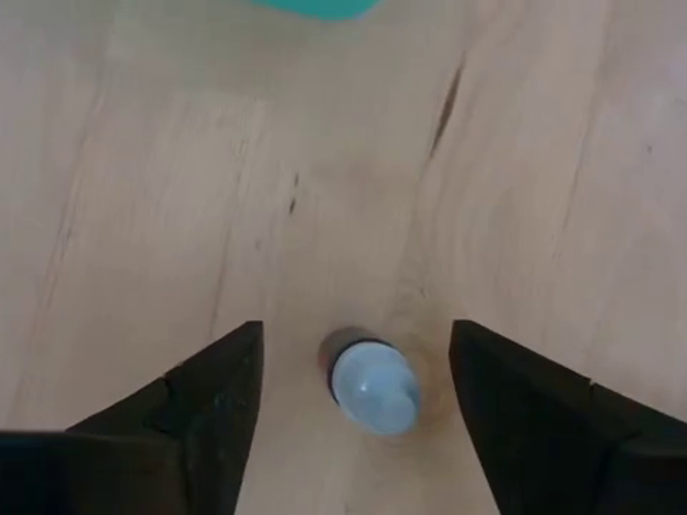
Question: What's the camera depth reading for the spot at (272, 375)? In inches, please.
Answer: 5.0in

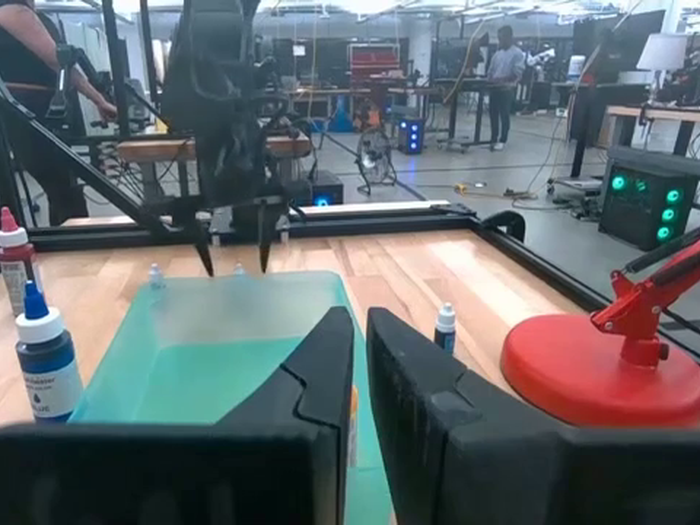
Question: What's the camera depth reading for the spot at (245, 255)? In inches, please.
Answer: 27.3in

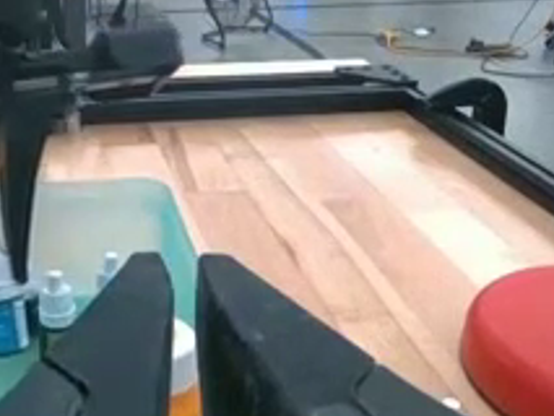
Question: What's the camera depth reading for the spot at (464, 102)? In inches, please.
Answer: 31.4in

